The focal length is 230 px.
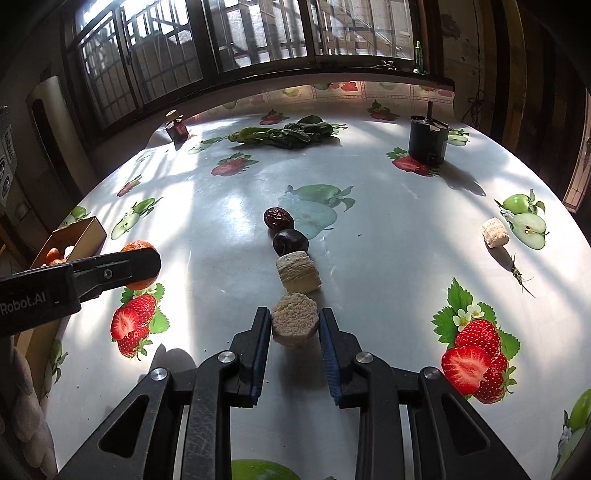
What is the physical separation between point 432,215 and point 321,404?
189mm

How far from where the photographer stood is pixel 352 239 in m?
0.181

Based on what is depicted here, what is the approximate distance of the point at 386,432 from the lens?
4.2cm

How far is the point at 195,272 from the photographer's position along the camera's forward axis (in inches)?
7.12

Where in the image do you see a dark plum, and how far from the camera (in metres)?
(291, 242), 0.163 metres

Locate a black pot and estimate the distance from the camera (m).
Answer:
(429, 140), 0.234 m

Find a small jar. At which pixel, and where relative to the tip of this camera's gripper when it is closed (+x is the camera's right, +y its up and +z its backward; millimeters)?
[176,127], offset (-329, 398, -381)

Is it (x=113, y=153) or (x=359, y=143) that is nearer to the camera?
(x=359, y=143)

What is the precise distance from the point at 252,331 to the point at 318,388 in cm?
5.3

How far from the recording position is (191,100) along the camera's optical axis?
1.021 metres

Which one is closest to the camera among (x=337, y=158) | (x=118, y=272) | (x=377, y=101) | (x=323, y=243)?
(x=118, y=272)

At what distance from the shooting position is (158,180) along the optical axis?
0.350m

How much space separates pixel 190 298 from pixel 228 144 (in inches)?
13.77

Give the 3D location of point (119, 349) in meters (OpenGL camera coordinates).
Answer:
(-0.143, -0.079, -0.136)

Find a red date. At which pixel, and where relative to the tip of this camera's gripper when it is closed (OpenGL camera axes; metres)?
[279,218], offset (-0.011, 0.067, -0.056)

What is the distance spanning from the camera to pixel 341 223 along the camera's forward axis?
19.6 cm

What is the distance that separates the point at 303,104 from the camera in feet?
1.563

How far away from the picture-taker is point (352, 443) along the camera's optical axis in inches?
3.33

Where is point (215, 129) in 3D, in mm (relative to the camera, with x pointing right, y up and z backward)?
(-208, 340, -522)

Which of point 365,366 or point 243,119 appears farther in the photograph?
point 243,119

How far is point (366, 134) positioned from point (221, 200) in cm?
27.5

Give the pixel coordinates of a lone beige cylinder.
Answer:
(495, 232)
